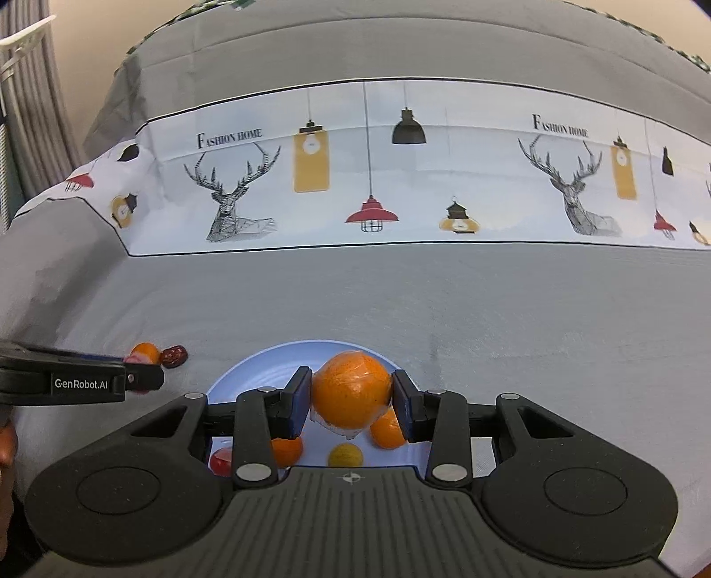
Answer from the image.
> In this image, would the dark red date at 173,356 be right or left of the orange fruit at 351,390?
left
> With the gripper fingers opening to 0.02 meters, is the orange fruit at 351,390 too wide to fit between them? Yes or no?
yes
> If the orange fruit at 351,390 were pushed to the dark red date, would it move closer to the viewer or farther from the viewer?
farther
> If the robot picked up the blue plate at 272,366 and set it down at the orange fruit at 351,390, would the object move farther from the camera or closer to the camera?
closer
